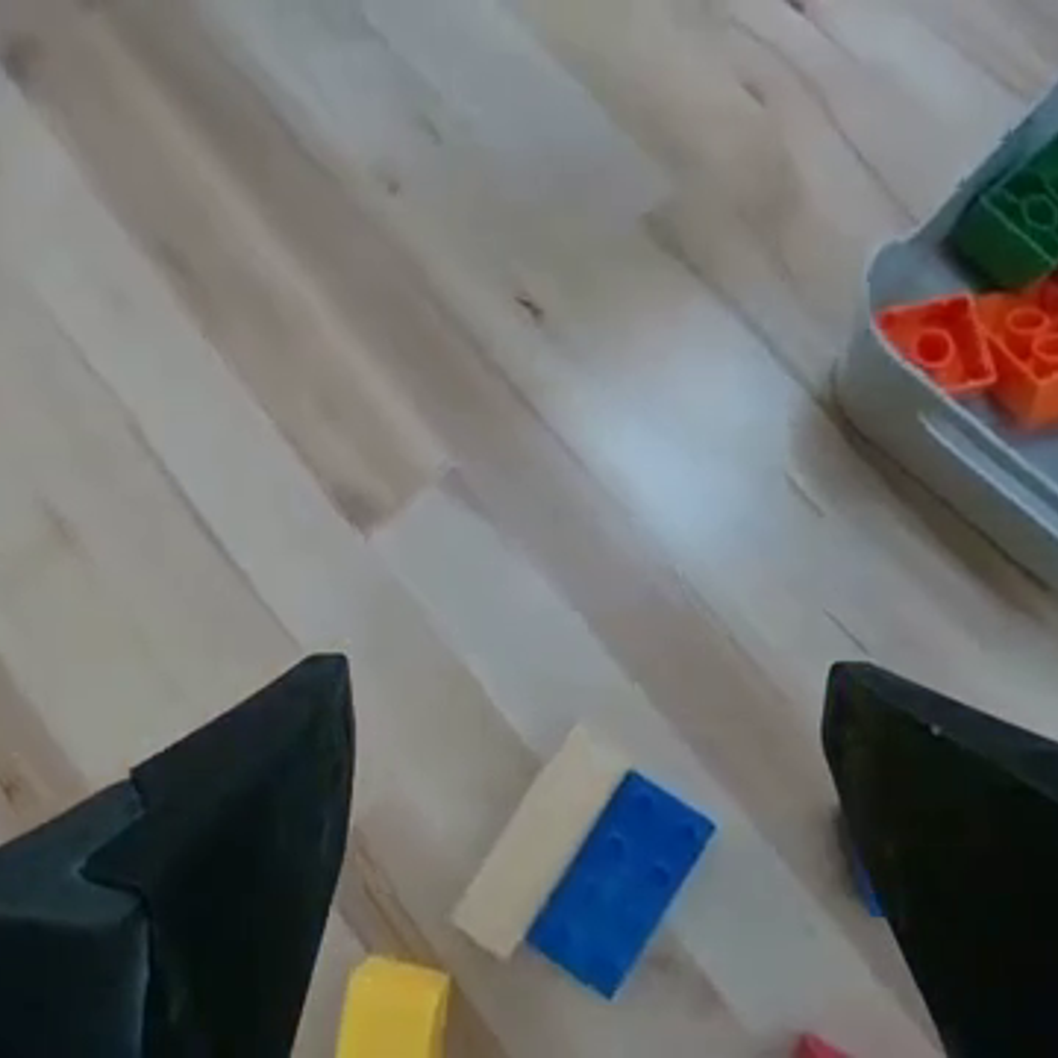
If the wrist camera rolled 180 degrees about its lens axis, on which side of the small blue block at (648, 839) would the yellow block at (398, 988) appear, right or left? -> right
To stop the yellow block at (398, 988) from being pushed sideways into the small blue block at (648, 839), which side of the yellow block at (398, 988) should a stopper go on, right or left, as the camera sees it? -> right
